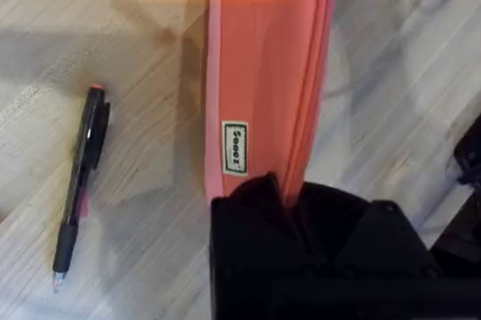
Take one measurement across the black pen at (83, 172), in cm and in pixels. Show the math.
Real span ≈ 13.7 cm
Opposite edges: (62, 280), (101, 86)
Span in the image = √((101 - 62)² + (280 - 86)²) = 198 px
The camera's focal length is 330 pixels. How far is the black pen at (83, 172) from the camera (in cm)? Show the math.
Depth = focal length · real span / span in the image = 330 · 13.7 / 198 = 22.8 cm
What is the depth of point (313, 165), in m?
0.301
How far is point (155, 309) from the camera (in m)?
0.265
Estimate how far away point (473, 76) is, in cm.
36.2
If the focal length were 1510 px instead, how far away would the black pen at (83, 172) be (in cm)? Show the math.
Depth = focal length · real span / span in the image = 1510 · 13.7 / 198 = 104.5 cm
